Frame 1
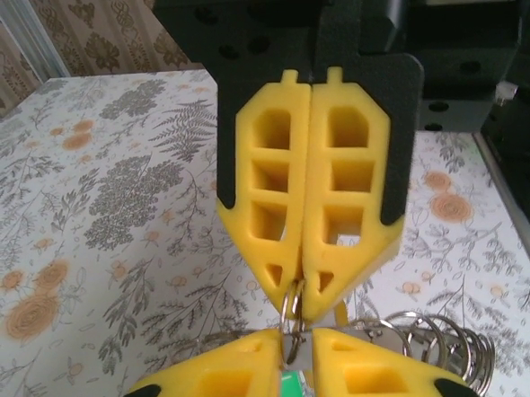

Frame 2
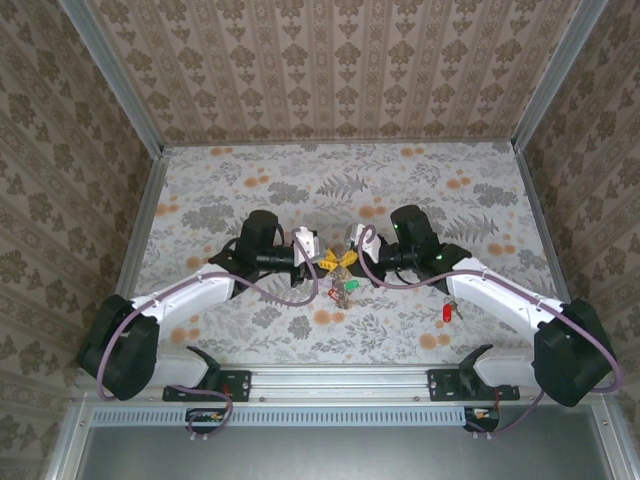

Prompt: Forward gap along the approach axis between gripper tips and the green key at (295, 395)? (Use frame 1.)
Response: around 91 millimetres

